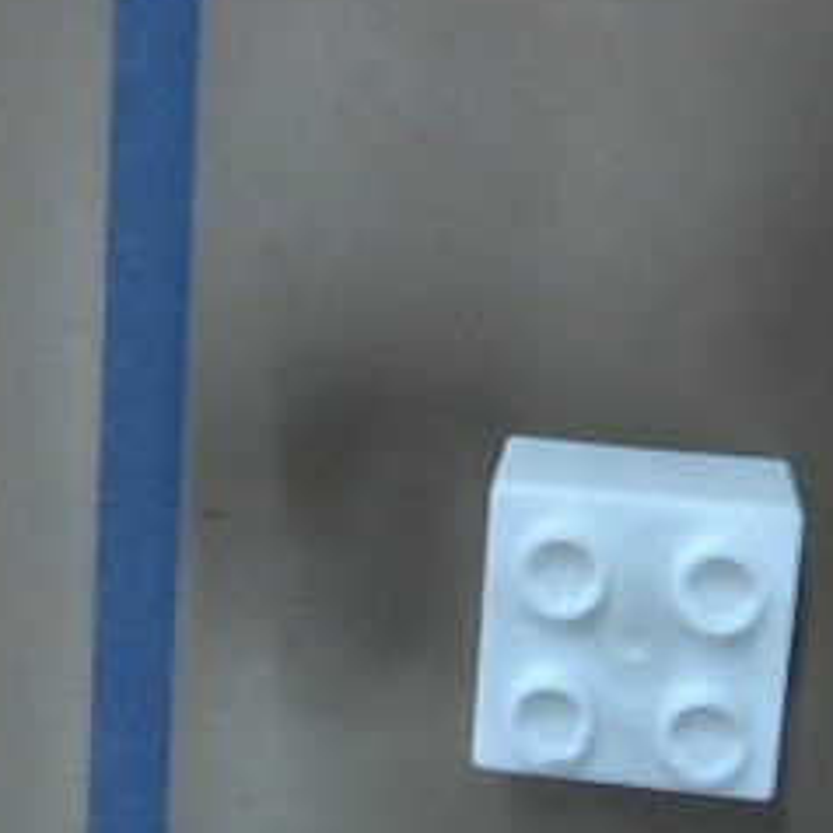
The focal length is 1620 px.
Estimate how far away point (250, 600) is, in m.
0.195
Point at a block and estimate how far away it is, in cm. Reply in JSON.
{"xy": [638, 610], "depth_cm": 16.9}
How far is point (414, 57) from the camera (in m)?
0.180
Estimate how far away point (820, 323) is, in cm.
18.1
